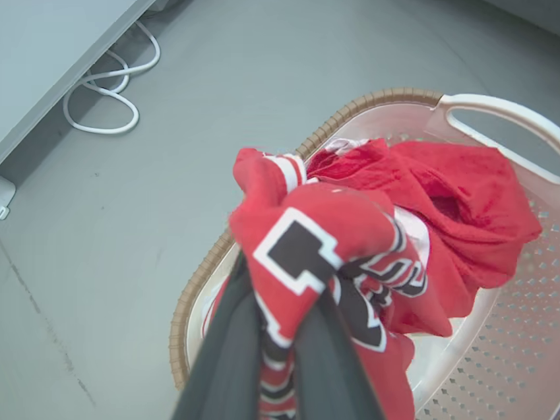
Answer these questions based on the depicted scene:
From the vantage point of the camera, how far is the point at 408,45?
439 millimetres

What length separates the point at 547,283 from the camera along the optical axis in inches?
9.67

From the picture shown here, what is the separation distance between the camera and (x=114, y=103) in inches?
20.40

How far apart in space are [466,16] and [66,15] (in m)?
0.538

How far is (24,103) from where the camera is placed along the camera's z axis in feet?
1.412

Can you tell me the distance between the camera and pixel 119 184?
1.543ft

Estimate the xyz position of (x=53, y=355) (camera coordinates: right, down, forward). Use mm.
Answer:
(-295, 190, 415)

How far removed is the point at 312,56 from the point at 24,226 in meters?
0.505

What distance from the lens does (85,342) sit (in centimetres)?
41.1

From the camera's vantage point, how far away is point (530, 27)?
40.4 centimetres

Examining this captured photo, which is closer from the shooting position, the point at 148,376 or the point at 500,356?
the point at 500,356

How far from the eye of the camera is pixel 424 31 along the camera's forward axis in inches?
17.34

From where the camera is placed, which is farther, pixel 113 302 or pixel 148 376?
pixel 113 302

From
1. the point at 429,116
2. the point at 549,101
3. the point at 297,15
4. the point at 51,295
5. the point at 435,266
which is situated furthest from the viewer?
the point at 297,15

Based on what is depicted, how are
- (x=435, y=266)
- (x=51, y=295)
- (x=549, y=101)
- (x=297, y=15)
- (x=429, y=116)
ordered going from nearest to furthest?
1. (x=435, y=266)
2. (x=429, y=116)
3. (x=549, y=101)
4. (x=51, y=295)
5. (x=297, y=15)

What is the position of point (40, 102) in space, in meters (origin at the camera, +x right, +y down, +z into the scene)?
(-0.336, -0.152, 0.446)

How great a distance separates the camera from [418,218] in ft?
0.755

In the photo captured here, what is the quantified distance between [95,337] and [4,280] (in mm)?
187

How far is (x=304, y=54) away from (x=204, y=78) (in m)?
0.157

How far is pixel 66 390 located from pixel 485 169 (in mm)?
519

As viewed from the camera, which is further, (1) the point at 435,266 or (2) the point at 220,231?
(2) the point at 220,231

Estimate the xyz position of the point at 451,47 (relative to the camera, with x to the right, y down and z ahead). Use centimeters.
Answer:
(23.3, -22.2, 42.5)

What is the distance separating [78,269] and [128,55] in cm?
35.9
